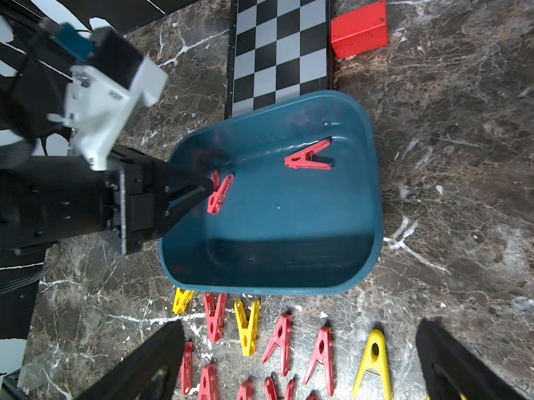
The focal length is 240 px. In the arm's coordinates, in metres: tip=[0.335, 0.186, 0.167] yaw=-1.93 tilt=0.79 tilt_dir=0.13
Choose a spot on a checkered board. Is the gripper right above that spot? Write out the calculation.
Checkered board: at (279, 56)
Spot straight below the gripper: (366, 285)
Error right in the image ≈ -0.083 m
Error up in the image ≈ 0.248 m
Image right, in the arm's axes = (cos(yaw), sin(yaw)) = (cos(-1.93), sin(-1.93)) = (-0.352, -0.936)
Image up, in the arm's axes = (-sin(yaw), cos(yaw)) = (0.936, -0.352)
Move = error right · image right + error up · image up = -0.083 · (-0.352, -0.936) + 0.248 · (0.936, -0.352) = (0.261, -0.010) m
New position = tip + move = (0.335, 0.186) + (0.261, -0.010) = (0.596, 0.176) m
Distance to move = √(0.261² + (-0.010)²) = 0.261 m
Lined up (within 0.02 m)? 0.261 ≥ 0.02, so no
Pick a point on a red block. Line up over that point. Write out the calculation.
Red block: at (358, 31)
Spot straight below the gripper: (366, 285)
Error right in the image ≈ 0.011 m (measured parallel to the ground, though from here the point appears left of the landing spot)
Error up in the image ≈ 0.243 m
Image right, in the arm's axes = (cos(yaw), sin(yaw)) = (cos(-1.93), sin(-1.93)) = (-0.352, -0.936)
Image up, in the arm's axes = (-sin(yaw), cos(yaw)) = (0.936, -0.352)
Move = error right · image right + error up · image up = 0.011 · (-0.352, -0.936) + 0.243 · (0.936, -0.352) = (0.224, -0.096) m
New position = tip + move = (0.335, 0.186) + (0.224, -0.096) = (0.559, 0.090) m
Distance to move = √(0.224² + (-0.096)²) = 0.244 m
Lined up before moving (within 0.02 m)? 0.244 ≥ 0.02, so no
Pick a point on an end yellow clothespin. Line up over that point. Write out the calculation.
End yellow clothespin: at (182, 303)
Spot straight below the gripper: (366, 285)
Error right in the image ≈ -0.240 m
Error up in the image ≈ -0.035 m
Image right, in the arm's axes = (cos(yaw), sin(yaw)) = (cos(-1.93), sin(-1.93)) = (-0.352, -0.936)
Image up, in the arm's axes = (-sin(yaw), cos(yaw)) = (0.936, -0.352)
Move = error right · image right + error up · image up = -0.240 · (-0.352, -0.936) + (-0.035) · (0.936, -0.352) = (0.052, 0.237) m
New position = tip + move = (0.335, 0.186) + (0.052, 0.237) = (0.387, 0.423) m
Distance to move = √(0.052² + 0.237²) = 0.243 m
Lined up before moving (within 0.02 m)? 0.243 ≥ 0.02, so no
